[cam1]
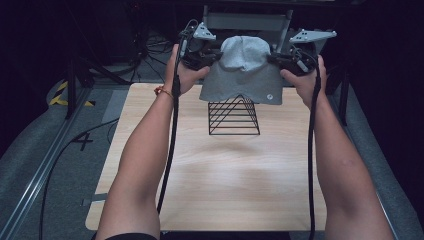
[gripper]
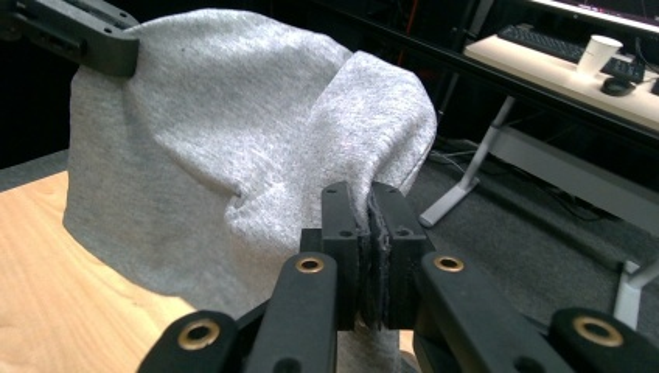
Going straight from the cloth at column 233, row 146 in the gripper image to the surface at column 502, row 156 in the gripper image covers 155.9 cm.
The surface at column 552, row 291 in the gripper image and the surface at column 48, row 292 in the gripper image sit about 153.9 cm from each other.
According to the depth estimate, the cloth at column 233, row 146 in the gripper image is 17.1 cm from the camera.
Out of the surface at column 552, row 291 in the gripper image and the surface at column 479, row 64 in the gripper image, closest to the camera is the surface at column 479, row 64 in the gripper image.
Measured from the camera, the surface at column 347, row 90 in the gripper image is 16.2 cm away.
